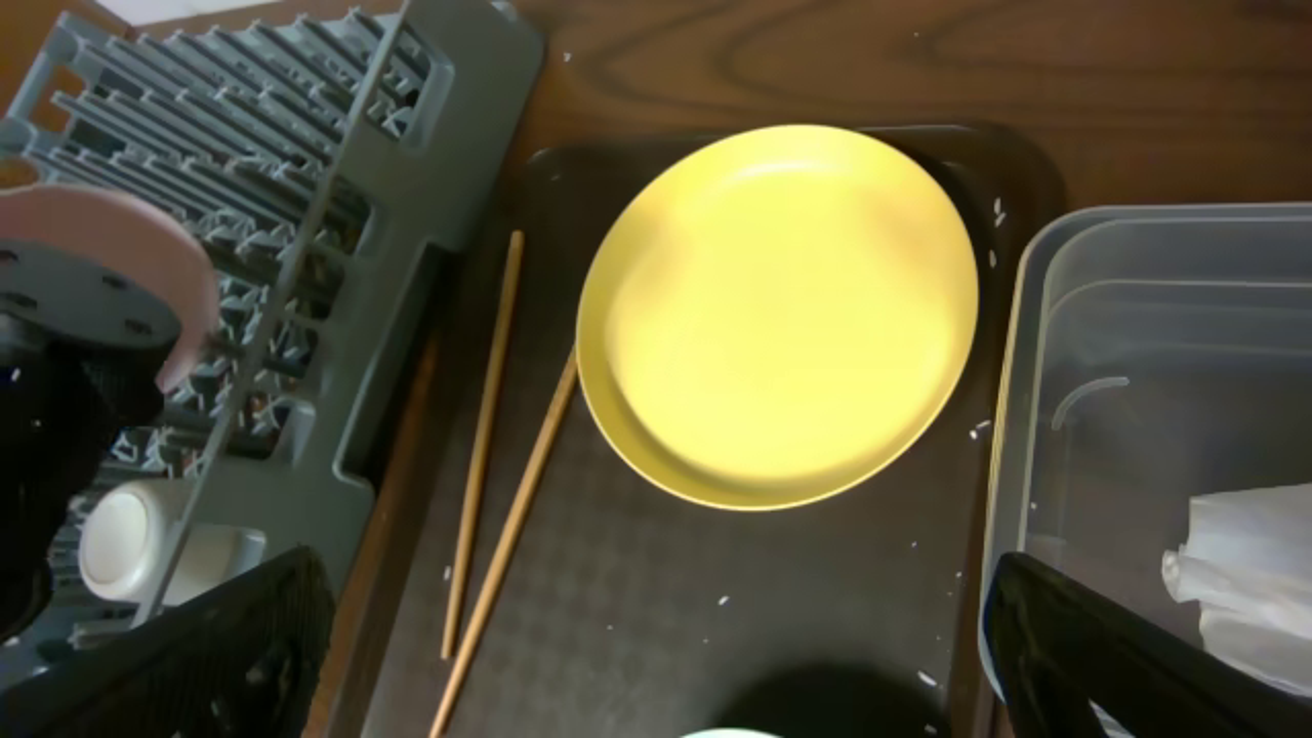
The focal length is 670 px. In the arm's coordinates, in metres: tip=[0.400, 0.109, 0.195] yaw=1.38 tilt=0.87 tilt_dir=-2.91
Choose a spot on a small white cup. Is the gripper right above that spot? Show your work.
Small white cup: at (134, 544)
Where the gripper would land: (870, 608)
Error right in the picture ~ -0.319 m
Error up in the picture ~ 0.025 m
Picture right, in the arm's axes = (cos(yaw), sin(yaw)) = (cos(1.38), sin(1.38)) = (0.190, 0.982)
Picture up, in the arm's axes = (-sin(yaw), cos(yaw)) = (-0.982, 0.190)
Move = error right * picture right + error up * picture up = -0.319 * (0.190, 0.982) + 0.025 * (-0.982, 0.190) = (-0.085, -0.309) m
Target = tip + move = (0.400, 0.109) + (-0.085, -0.309) = (0.315, -0.200) m
Distance to move = sqrt((-0.085)**2 + (-0.309)**2) = 0.320 m
Lined up (within 0.02 m)? 0.320 >= 0.02, so no
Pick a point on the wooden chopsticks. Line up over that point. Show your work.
Wooden chopsticks: at (482, 443)
Where the gripper would land: (870, 608)
Error right in the picture ~ -0.195 m
Error up in the picture ~ 0.083 m
Picture right, in the arm's axes = (cos(yaw), sin(yaw)) = (cos(1.38), sin(1.38)) = (0.190, 0.982)
Picture up, in the arm's axes = (-sin(yaw), cos(yaw)) = (-0.982, 0.190)
Move = error right * picture right + error up * picture up = -0.195 * (0.190, 0.982) + 0.083 * (-0.982, 0.190) = (-0.119, -0.176) m
Target = tip + move = (0.400, 0.109) + (-0.119, -0.176) = (0.281, -0.067) m
Distance to move = sqrt((-0.119)**2 + (-0.176)**2) = 0.212 m
Lined up to begin with (within 0.02 m)? 0.212 >= 0.02, so no
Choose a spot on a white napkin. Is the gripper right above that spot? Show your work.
White napkin: at (1255, 587)
Where the gripper would land: (870, 608)
Error right in the picture ~ 0.113 m
Error up in the picture ~ 0.007 m
Picture right, in the arm's axes = (cos(yaw), sin(yaw)) = (cos(1.38), sin(1.38)) = (0.190, 0.982)
Picture up, in the arm's axes = (-sin(yaw), cos(yaw)) = (-0.982, 0.190)
Move = error right * picture right + error up * picture up = 0.113 * (0.190, 0.982) + 0.007 * (-0.982, 0.190) = (0.015, 0.112) m
Target = tip + move = (0.400, 0.109) + (0.015, 0.112) = (0.415, 0.221) m
Distance to move = sqrt(0.015**2 + 0.112**2) = 0.113 m
Lined up (within 0.02 m)? 0.113 >= 0.02, so no
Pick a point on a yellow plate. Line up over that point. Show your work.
Yellow plate: at (780, 306)
Where the gripper would land: (870, 608)
Error right in the picture ~ -0.027 m
Error up in the picture ~ 0.133 m
Picture right, in the arm's axes = (cos(yaw), sin(yaw)) = (cos(1.38), sin(1.38)) = (0.190, 0.982)
Picture up, in the arm's axes = (-sin(yaw), cos(yaw)) = (-0.982, 0.190)
Move = error right * picture right + error up * picture up = -0.027 * (0.190, 0.982) + 0.133 * (-0.982, 0.190) = (-0.136, -0.001) m
Target = tip + move = (0.400, 0.109) + (-0.136, -0.001) = (0.264, 0.108) m
Distance to move = sqrt((-0.136)**2 + (-0.001)**2) = 0.136 m
Lined up to begin with (within 0.02 m)? 0.136 >= 0.02, so no
